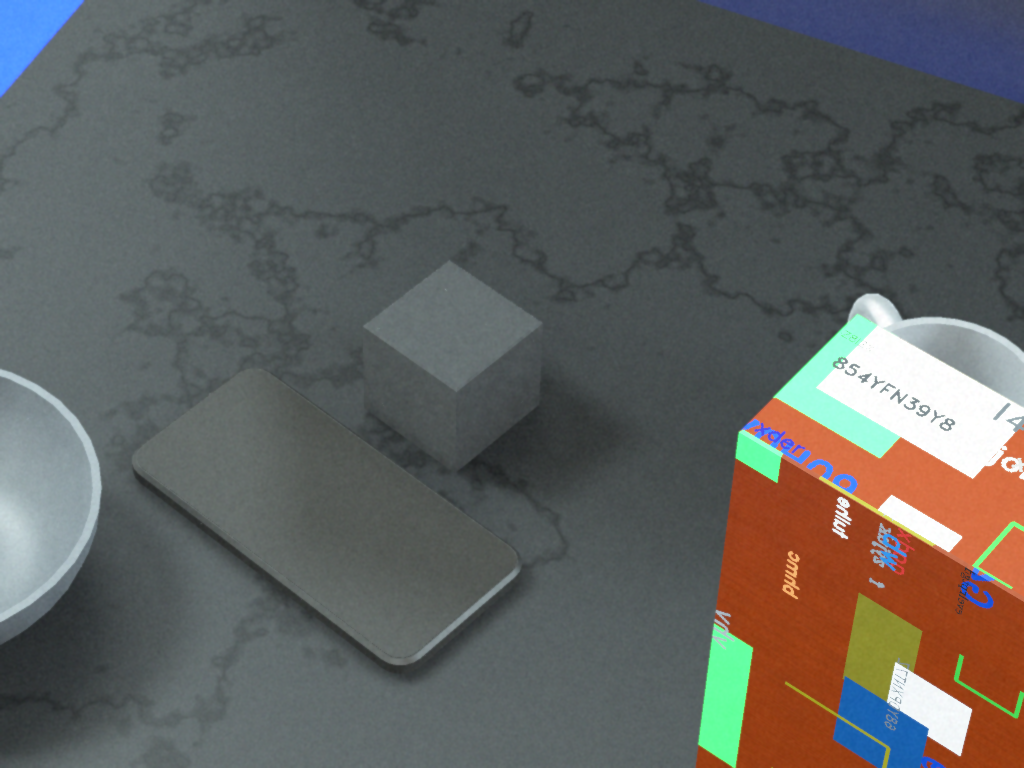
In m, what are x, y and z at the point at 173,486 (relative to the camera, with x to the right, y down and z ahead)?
(-0.125, 0.038, 1.074)

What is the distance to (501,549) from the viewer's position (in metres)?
1.058

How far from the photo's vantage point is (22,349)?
1.129 metres

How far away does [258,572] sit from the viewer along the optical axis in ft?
3.465

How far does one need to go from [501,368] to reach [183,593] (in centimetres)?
14.3

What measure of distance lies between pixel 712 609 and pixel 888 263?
7.62 inches

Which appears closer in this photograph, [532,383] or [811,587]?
[811,587]

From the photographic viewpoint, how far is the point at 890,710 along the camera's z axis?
77.8 centimetres

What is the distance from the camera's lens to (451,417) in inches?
42.14

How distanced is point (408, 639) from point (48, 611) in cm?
13.1

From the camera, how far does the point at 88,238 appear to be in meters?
1.170

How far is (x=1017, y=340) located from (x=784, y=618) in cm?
39.1

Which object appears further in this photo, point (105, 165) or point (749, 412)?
point (105, 165)

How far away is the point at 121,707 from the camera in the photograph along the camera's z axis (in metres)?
1.017

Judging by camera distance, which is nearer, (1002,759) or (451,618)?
(1002,759)

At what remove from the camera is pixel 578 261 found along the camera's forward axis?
1.169 metres

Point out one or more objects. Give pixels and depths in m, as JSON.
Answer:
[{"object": "block", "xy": [452, 365], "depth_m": 1.065}]

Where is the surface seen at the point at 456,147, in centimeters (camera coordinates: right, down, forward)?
(-2.3, -9.8, 121.1)
